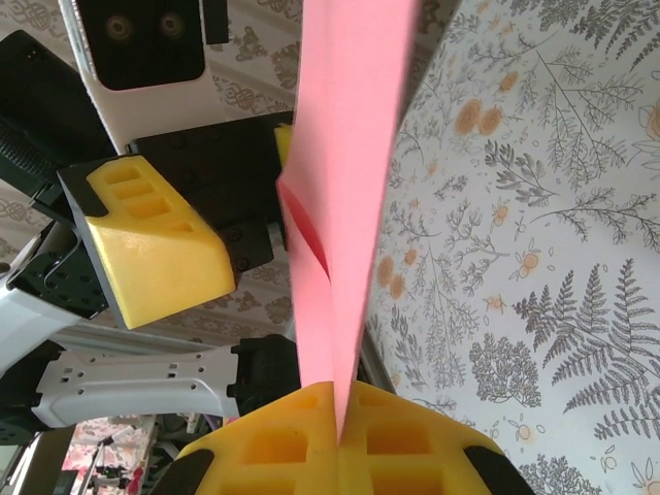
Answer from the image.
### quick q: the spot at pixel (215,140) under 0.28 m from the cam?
Yes

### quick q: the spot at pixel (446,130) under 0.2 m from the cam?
No

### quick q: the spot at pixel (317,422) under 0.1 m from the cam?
Yes

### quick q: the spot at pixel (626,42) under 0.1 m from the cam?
No

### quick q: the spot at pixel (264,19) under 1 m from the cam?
Yes

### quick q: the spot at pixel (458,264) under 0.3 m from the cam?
No

